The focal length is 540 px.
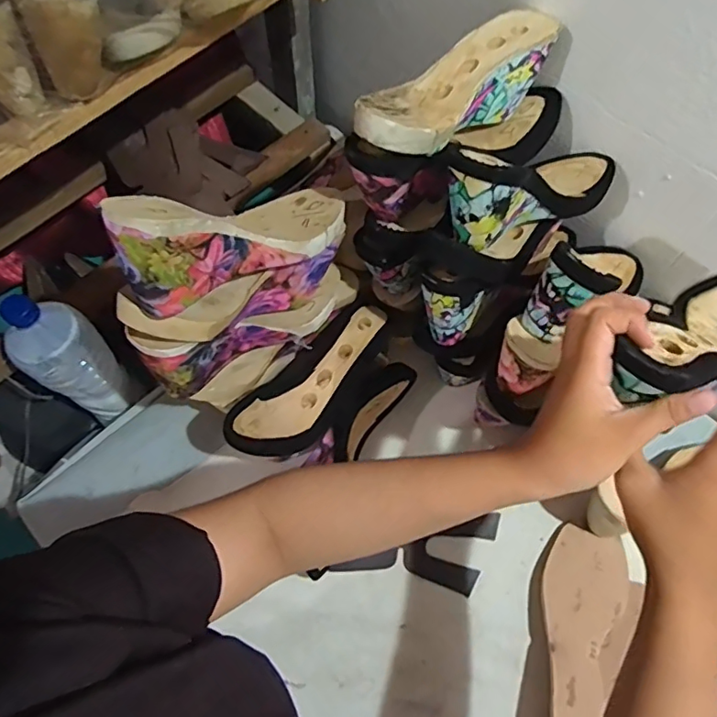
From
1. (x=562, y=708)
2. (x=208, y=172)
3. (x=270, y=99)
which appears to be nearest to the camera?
(x=562, y=708)

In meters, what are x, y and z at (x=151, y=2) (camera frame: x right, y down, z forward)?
(-0.171, -0.294, 0.449)

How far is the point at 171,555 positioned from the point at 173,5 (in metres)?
0.45

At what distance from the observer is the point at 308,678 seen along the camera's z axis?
21.89 inches

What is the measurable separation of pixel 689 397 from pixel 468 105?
0.32 metres

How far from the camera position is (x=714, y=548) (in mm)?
330

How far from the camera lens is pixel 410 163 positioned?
47.6 centimetres

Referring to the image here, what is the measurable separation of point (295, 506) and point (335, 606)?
0.28 metres

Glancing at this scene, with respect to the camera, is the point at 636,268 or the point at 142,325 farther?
the point at 636,268

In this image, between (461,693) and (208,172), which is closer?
(461,693)

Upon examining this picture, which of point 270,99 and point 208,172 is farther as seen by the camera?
point 270,99

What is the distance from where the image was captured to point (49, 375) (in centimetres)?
59.3

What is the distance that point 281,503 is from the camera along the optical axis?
1.228 ft

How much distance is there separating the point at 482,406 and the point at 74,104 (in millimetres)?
495

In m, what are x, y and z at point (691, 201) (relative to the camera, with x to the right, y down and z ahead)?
(0.327, -0.154, 0.534)

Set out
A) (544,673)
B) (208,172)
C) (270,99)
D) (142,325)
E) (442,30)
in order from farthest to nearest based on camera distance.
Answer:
(270,99)
(208,172)
(442,30)
(544,673)
(142,325)

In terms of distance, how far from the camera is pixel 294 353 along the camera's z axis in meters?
0.68

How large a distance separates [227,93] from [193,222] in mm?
575

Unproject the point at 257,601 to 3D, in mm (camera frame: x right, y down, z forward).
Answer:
(-108, 259, 579)

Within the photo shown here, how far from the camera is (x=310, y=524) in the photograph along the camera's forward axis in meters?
0.37

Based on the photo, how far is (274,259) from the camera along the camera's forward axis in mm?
482

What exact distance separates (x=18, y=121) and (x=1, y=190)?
29.3 cm

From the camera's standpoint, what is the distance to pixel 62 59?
43.1 centimetres
